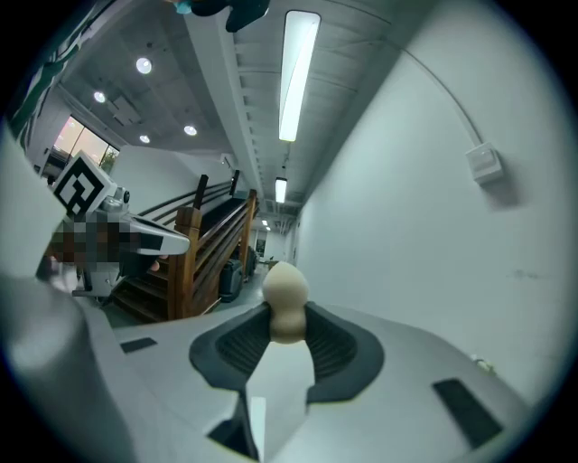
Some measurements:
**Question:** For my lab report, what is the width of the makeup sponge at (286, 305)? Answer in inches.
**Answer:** 1.2 inches wide.

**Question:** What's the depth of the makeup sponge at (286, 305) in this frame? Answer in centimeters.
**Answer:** Depth: 9.6 centimeters.

